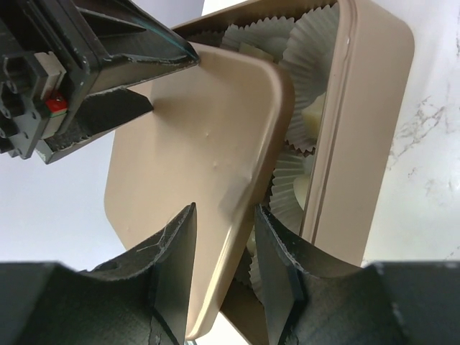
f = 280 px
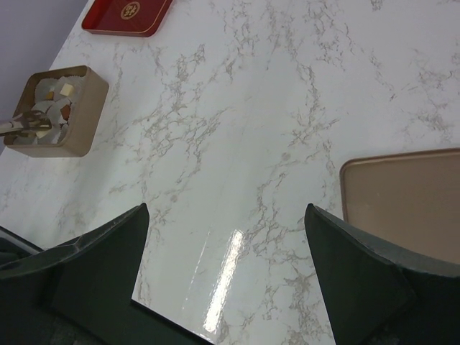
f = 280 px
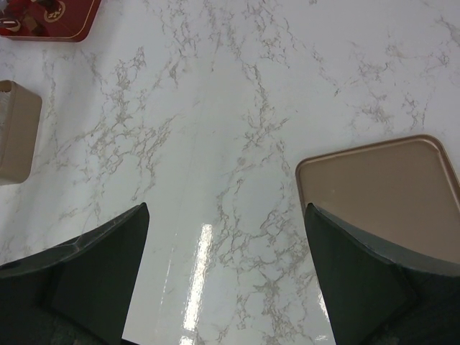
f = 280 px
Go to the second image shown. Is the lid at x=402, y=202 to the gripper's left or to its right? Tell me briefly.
Looks like right.
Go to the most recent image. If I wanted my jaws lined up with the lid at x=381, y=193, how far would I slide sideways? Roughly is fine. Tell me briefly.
Close to 20 centimeters right.
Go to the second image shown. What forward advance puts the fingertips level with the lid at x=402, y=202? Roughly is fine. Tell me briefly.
About 12 centimeters, forward only.
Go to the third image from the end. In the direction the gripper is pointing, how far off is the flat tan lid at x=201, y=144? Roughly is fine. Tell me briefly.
About 4 centimeters along the axis.
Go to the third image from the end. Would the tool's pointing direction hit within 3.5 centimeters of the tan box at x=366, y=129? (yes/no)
no
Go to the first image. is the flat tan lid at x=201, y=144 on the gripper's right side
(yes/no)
no
